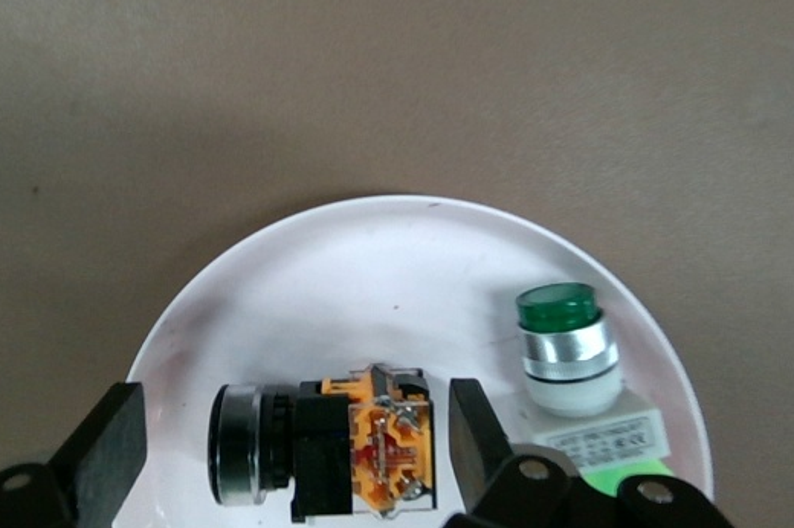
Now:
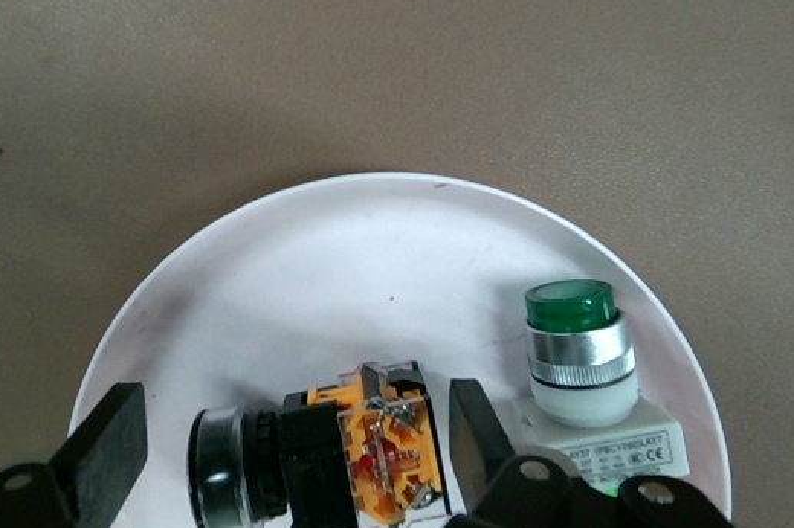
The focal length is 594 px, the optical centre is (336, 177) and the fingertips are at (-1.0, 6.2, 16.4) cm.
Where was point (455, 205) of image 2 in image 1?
[450, 220]
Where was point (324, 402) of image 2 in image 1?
[336, 393]
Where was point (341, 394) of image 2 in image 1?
[352, 388]
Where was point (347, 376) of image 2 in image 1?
[357, 372]
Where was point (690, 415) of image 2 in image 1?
[670, 402]
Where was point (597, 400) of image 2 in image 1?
[584, 392]
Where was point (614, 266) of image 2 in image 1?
[596, 271]
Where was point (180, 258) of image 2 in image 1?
[203, 280]
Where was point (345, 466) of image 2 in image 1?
[349, 453]
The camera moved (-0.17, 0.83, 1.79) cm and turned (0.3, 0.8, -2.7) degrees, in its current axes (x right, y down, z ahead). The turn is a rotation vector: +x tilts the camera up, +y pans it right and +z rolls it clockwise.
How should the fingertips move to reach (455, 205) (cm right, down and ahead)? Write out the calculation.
Match in image 1: (450, 220)
Lens distortion: small
Corrected for the turn = (450, 220) rotated by (-0.3, -0.8, 2.7) degrees = (439, 228)
Disparity in y = 228 - 205 = 23 px
Pixels from centre = 228 - 177 = 51 px
Depth = (focal length * move down - pixels from centre * move ahead) / disparity = (594 * 0.83 - 51 * 1.79) / 23 = (493.02 - 91.29) / 23 = 401.73 / 23 = 17.5 cm
Right of the camera = (x - centre x) * depth / focal length = (455 - 336) * 17.5 / 594 = 3.5 cm
Down from the camera = (y - centre y) * depth / focal length = (205 - 177) * 17.5 / 594 = 0.8 cm
From the fingertips = (right, down, depth) - fingertips = (3.5, 0.8, 17.5) - (-1.0, 6.2, 16.4) = (4.5, -5.4, 1.1) cm
Between the fingers? no
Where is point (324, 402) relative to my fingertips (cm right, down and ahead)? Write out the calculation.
Match in image 1: (336, 393)
Lens distortion: small
Corrected for the turn = (336, 393) rotated by (-0.3, -0.8, 2.7) degrees = (317, 396)
Disparity in x = 317 - 324 = -7 px, too small to triangulate
Depth by eye: about 16.0 cm
Right of the camera = (x - centre x) * depth / focal length = (324 - 336) * 16.0 / 594 = -0.3 cm
Down from the camera = (y - centre y) * depth / focal length = (402 - 177) * 16.0 / 594 = 6.1 cm
From the fingertips = (right, down, depth) - fingertips = (-0.3, 6.1, 16.0) - (-1.0, 6.2, 16.4) = (0.7, -0.1, -0.4) cm
Between the fingers? yes
